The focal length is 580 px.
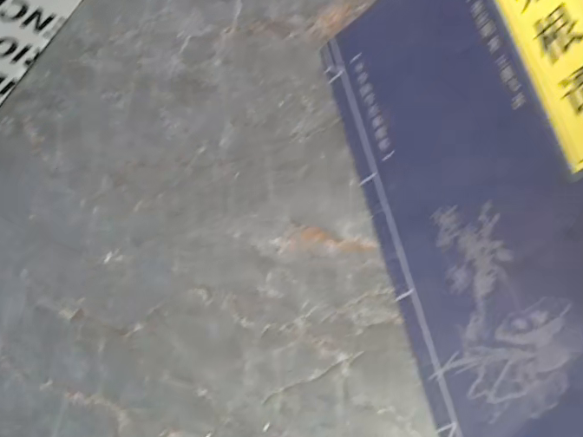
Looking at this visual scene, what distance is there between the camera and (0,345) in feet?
1.306

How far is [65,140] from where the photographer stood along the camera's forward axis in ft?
1.283

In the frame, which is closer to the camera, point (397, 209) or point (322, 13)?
point (397, 209)

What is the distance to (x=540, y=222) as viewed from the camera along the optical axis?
20.3 cm

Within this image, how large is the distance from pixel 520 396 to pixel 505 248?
0.052m

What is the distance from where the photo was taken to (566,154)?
0.638 ft

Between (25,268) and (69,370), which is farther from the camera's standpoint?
(25,268)

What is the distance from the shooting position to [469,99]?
225mm

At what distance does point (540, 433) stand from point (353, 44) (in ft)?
0.567

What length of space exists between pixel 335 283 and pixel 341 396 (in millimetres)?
45

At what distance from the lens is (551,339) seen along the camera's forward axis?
199 millimetres

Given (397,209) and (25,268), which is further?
(25,268)

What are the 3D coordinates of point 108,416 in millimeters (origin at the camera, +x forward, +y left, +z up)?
(336, 85, -93)

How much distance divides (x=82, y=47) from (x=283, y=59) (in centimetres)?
15.2

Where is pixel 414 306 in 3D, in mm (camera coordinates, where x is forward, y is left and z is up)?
(238, -52, -34)

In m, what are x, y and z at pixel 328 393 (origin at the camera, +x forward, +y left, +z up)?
(0.258, -0.019, -0.069)

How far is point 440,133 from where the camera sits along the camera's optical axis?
23.4cm

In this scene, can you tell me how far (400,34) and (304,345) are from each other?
0.135 m

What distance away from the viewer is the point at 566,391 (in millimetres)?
194

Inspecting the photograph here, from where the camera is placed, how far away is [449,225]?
231mm

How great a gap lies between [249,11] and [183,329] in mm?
154

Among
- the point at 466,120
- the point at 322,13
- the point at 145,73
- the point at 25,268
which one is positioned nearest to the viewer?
the point at 466,120

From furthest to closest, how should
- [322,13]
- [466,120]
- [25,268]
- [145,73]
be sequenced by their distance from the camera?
1. [25,268]
2. [145,73]
3. [322,13]
4. [466,120]
